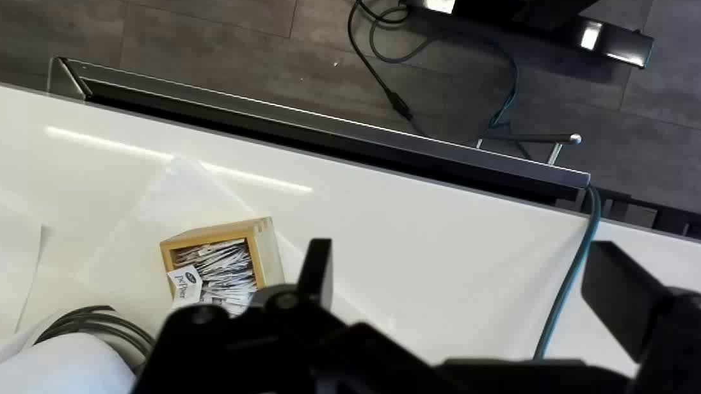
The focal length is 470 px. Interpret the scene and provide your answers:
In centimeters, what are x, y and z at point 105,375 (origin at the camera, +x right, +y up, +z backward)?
(-22.8, -16.7, -44.5)

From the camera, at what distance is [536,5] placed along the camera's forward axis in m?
1.066

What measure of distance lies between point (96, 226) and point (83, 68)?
0.585 ft

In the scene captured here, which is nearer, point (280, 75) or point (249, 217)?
point (249, 217)

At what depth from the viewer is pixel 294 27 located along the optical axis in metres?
1.309

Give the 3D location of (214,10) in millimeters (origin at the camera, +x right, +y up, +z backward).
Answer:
(-372, 513, -1320)

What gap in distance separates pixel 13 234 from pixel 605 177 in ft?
4.416

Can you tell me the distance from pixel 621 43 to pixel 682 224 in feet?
2.747

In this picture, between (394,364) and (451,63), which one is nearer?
(394,364)

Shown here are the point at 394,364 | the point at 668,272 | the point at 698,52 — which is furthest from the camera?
the point at 698,52

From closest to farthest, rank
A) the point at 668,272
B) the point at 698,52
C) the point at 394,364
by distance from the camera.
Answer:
1. the point at 394,364
2. the point at 668,272
3. the point at 698,52

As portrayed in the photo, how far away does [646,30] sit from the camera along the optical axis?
49.30 inches

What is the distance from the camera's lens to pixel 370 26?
1.294m

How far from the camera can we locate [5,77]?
1391 millimetres

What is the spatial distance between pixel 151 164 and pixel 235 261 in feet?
0.495

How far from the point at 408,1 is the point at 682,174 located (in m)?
0.906

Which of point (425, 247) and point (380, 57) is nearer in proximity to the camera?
point (425, 247)

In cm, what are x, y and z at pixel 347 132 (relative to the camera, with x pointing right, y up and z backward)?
(-0.3, 7.4, -53.8)

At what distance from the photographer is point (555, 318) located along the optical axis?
45.1 centimetres

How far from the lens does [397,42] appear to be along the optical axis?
4.247 ft

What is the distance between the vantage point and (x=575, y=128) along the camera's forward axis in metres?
1.296

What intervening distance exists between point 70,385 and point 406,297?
315mm

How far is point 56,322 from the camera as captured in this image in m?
0.517
